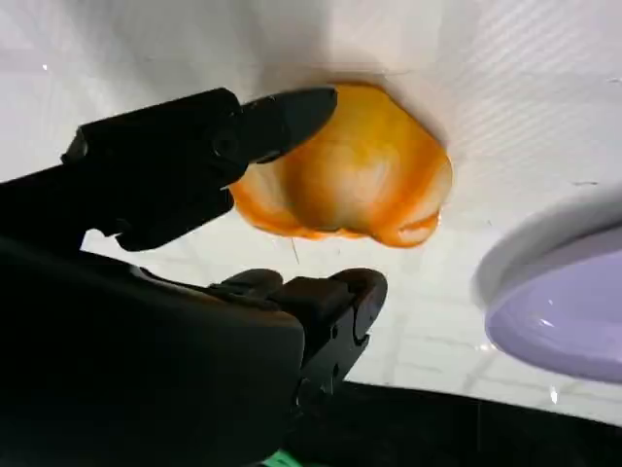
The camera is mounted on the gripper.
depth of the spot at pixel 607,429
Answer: 71.9 centimeters.
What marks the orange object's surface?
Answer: It has darker orange streaks over a paler cream and yellow base.
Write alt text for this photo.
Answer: A black robot gripper reaches toward a shiny orange and cream bread-like object on a white surface.
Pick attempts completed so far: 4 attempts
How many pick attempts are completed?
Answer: So far, 4 attempts have been completed.
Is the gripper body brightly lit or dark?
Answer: Dark
